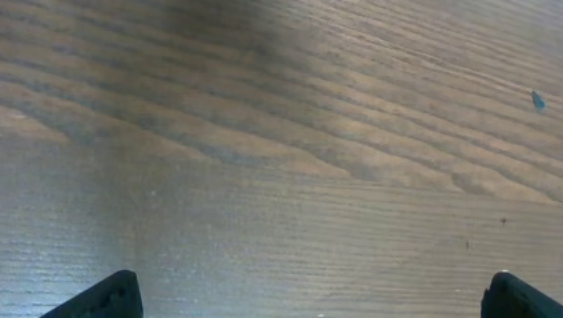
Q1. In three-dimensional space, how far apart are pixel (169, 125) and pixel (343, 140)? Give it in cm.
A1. 10.7 cm.

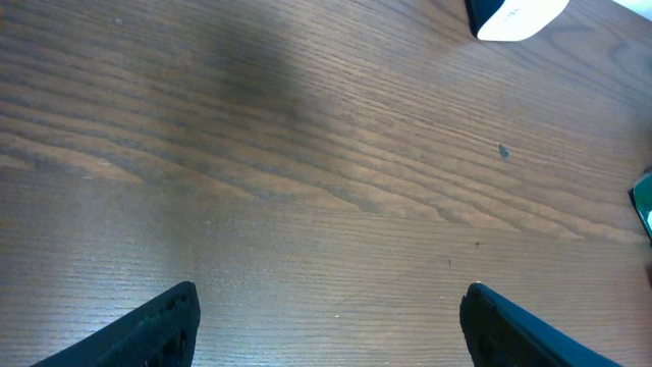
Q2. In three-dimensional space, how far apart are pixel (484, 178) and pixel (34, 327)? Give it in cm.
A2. 36.8 cm.

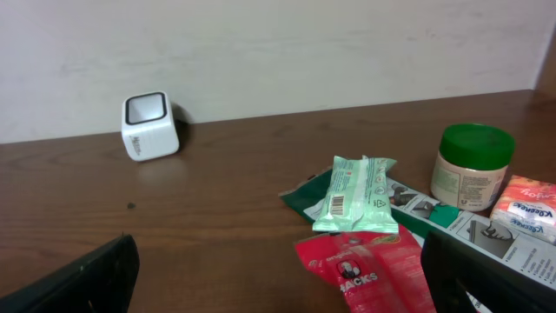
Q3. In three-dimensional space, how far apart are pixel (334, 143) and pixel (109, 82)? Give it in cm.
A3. 47.1 cm.

